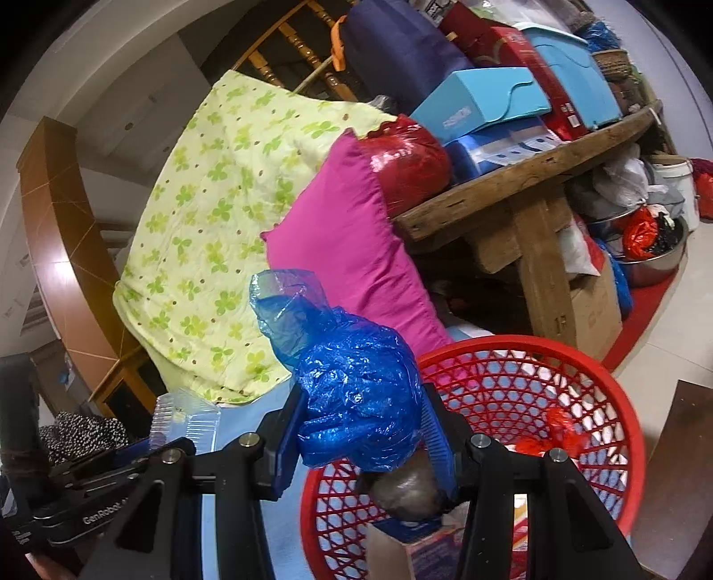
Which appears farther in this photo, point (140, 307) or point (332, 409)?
point (140, 307)

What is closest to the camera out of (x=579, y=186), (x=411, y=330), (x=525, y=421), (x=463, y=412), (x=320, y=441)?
(x=320, y=441)

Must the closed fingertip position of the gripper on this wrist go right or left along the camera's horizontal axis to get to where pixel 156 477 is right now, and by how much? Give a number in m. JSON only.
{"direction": "left", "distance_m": 0.060}

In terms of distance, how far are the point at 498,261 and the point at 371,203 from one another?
0.830 ft

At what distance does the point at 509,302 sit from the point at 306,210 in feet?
2.052

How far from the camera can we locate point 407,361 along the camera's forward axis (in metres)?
0.117

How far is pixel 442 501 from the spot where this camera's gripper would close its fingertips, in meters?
0.106

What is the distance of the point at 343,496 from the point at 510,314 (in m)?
0.679

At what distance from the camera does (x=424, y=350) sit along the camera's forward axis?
1.140 ft

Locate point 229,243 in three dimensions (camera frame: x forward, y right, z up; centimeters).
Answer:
(103.4, -55.4, 29.7)

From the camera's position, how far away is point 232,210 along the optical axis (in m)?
1.009

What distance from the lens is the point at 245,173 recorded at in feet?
2.587

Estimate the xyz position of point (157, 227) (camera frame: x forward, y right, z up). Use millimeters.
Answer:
(984, -965, 410)

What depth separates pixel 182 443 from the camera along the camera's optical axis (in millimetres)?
159

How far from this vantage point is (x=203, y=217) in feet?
3.284

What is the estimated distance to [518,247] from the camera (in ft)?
1.352

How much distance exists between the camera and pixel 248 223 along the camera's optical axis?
3.340 feet

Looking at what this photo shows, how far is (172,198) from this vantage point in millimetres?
969

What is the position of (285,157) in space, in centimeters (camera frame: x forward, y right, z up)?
(63.8, -20.6, 42.8)

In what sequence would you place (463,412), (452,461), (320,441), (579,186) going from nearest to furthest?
(452,461)
(320,441)
(463,412)
(579,186)

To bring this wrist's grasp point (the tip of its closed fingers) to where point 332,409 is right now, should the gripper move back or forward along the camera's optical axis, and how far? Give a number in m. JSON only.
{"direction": "back", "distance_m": 0.029}

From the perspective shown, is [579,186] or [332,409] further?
[579,186]

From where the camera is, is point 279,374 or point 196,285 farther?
point 196,285

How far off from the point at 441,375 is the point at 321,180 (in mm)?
270

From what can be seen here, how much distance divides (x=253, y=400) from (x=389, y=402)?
2.866ft

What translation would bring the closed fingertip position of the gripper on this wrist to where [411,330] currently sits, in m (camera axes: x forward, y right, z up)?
(0.211, 0.063, 0.016)

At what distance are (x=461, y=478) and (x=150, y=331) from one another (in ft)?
4.427
